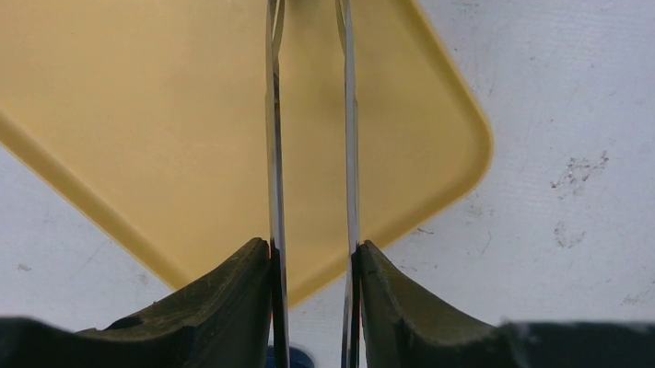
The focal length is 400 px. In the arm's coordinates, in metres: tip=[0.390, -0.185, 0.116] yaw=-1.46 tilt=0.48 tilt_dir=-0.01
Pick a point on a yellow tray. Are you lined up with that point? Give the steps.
Yellow tray: pixel (102, 66)
Where the gripper would land: (309, 162)
Offset right in the picture ≈ -0.114 m
Offset up in the picture ≈ 0.056 m
Picture right, in the arm's axes = (cos(yaw), sin(yaw)) = (cos(-1.46), sin(-1.46)) = (0.111, -0.994)
Picture up, in the arm's axes = (-sin(yaw), cos(yaw)) = (0.994, 0.111)
Move = offset right × picture right + offset up × picture up = -0.114 × (0.111, -0.994) + 0.056 × (0.994, 0.111) = (0.043, 0.120) m
Target = tip + move = (0.390, -0.185) + (0.043, 0.120) = (0.433, -0.065) m
Length of the move = √(0.043² + 0.120²) = 0.127 m
Lined up (within 0.02 m)? 0.127 ≥ 0.02, so no
